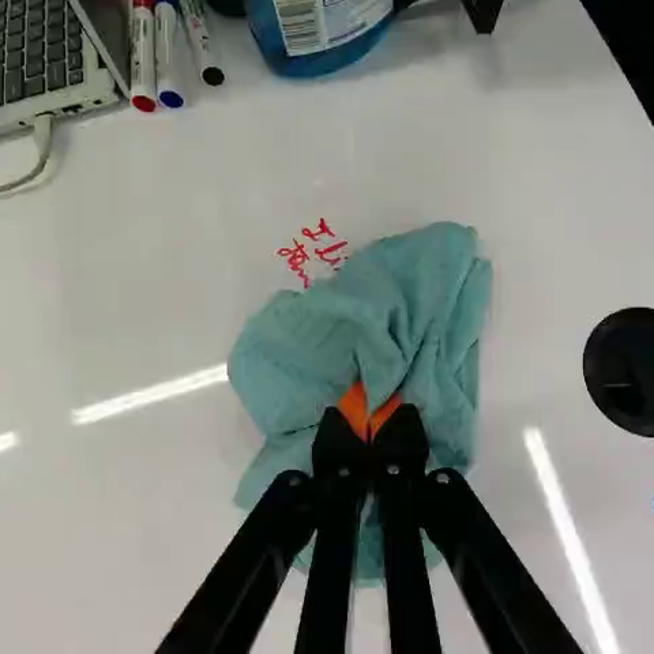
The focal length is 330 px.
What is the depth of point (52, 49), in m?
0.254
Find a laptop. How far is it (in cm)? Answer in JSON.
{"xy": [60, 48], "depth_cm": 25.4}
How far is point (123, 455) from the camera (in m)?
0.218
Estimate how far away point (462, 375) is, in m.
0.208
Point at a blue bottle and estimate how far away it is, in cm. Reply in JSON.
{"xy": [305, 37], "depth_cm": 22.8}
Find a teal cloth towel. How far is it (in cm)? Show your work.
Pixel: (393, 323)
Endpoints: (232, 385), (477, 341)
Span in pixels = sqrt((477 - 232)^2 + (385 - 341)^2) = 249 px
Real span ≈ 16.2 cm
Distance from the camera = focal length * real span / span in pixels = 330 * 16.2 / 249 = 21.5 cm
